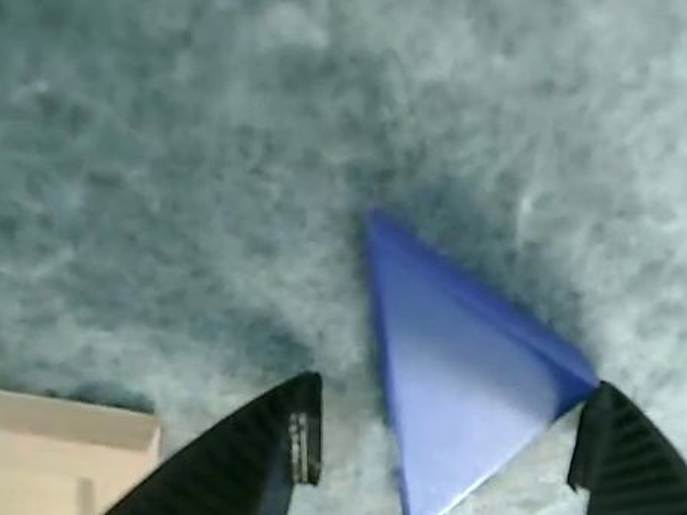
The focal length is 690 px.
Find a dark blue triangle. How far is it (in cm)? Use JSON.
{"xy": [480, 376], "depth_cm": 11.2}
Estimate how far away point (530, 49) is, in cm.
9.2
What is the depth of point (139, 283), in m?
0.112
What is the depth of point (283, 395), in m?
0.113
